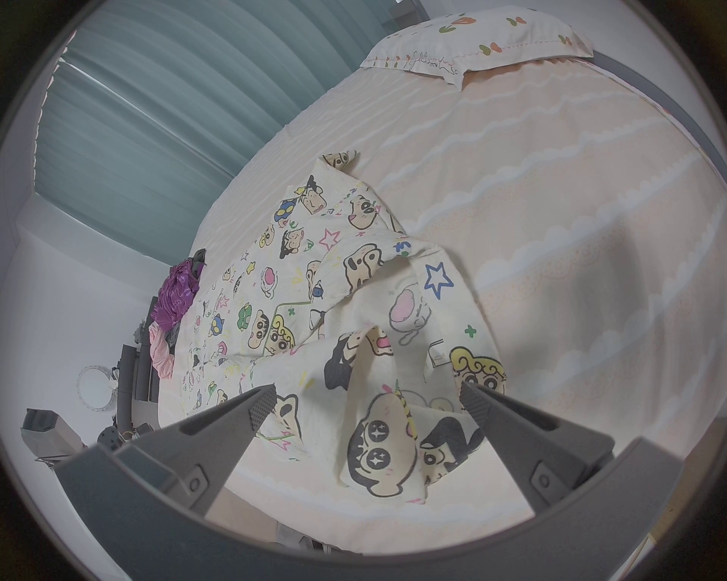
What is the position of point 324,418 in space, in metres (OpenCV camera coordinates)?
(-0.020, 0.066, 0.089)

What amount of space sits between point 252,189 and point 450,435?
0.765m

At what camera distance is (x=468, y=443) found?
0.073 meters

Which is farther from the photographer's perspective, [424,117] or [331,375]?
[424,117]

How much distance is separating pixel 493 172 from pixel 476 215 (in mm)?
53

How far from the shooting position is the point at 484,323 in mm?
109

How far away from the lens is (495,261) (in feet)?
0.399

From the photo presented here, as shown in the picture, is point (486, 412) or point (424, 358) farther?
point (424, 358)

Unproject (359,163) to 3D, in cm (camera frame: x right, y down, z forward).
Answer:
(-0.5, -18.5, 25.4)

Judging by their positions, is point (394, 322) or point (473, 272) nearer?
point (473, 272)

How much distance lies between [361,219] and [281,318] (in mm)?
132

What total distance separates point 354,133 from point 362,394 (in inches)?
16.08

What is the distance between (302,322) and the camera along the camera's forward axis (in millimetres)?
198

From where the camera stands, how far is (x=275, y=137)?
80.9cm

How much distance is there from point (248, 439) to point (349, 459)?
0.050m

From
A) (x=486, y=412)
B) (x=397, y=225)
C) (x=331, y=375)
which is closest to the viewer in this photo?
(x=486, y=412)

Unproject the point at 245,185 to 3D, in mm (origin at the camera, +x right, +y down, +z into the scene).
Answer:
(-479, -430, 671)

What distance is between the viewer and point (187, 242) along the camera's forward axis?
1.617 m

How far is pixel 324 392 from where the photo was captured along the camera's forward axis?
0.317 feet

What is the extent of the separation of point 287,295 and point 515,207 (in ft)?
0.815

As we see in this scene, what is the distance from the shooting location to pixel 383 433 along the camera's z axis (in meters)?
0.080

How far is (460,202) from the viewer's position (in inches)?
5.93

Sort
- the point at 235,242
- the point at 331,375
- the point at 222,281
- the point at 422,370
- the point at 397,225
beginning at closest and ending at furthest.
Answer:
the point at 331,375 < the point at 422,370 < the point at 397,225 < the point at 222,281 < the point at 235,242
